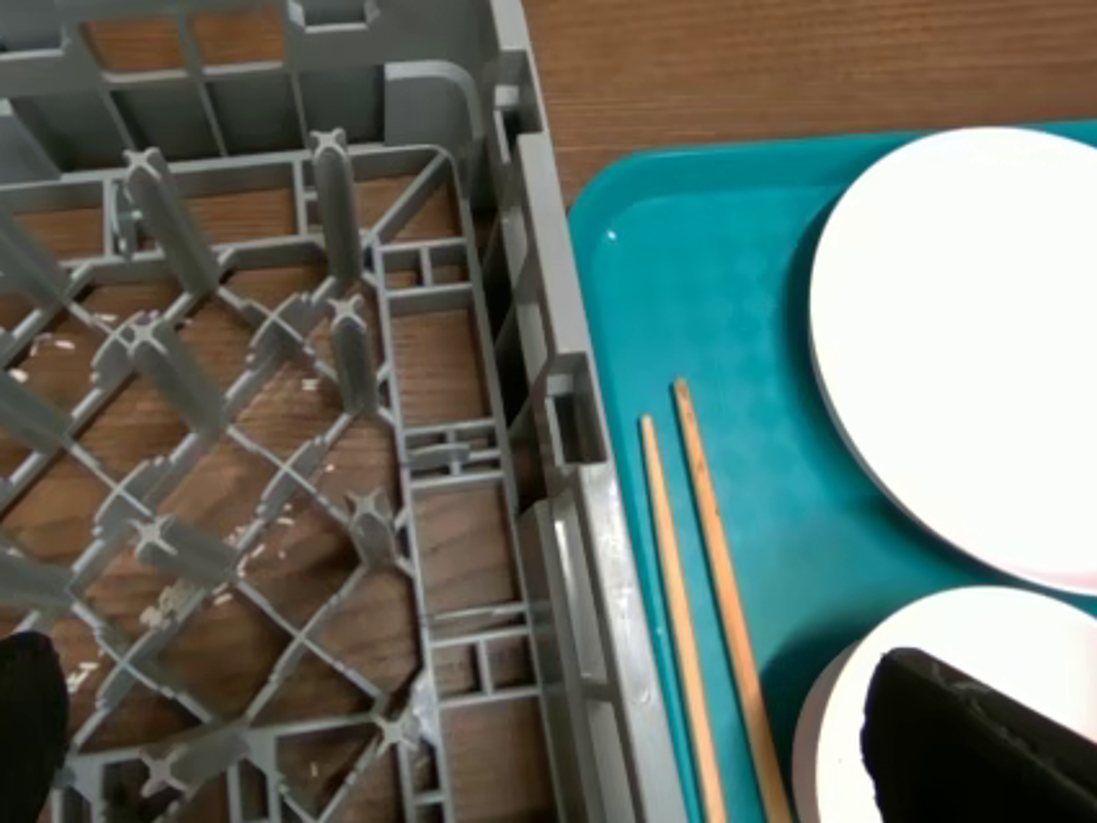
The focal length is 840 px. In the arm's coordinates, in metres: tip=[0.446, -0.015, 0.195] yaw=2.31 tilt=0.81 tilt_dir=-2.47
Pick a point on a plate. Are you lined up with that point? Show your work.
Plate: at (1051, 359)
Where the gripper would land if it went straight down: (430, 684)
Error right in the picture ≈ 0.243 m
Error up in the picture ≈ 0.121 m
Picture right, in the arm's axes = (cos(yaw), sin(yaw)) = (cos(2.31), sin(2.31)) = (-0.674, 0.739)
Picture up, in the arm's axes = (-sin(yaw), cos(yaw)) = (-0.739, -0.674)
Move = error right * picture right + error up * picture up = 0.243 * (-0.674, 0.739) + 0.121 * (-0.739, -0.674) = (-0.253, 0.098) m
Goal = tip + move = (0.446, -0.015) + (-0.253, 0.098) = (0.193, 0.083) m
Length of the move = sqrt((-0.253)^2 + 0.098^2) = 0.271 m
Lined up (within 0.02 m)? 0.271 >= 0.02, so no
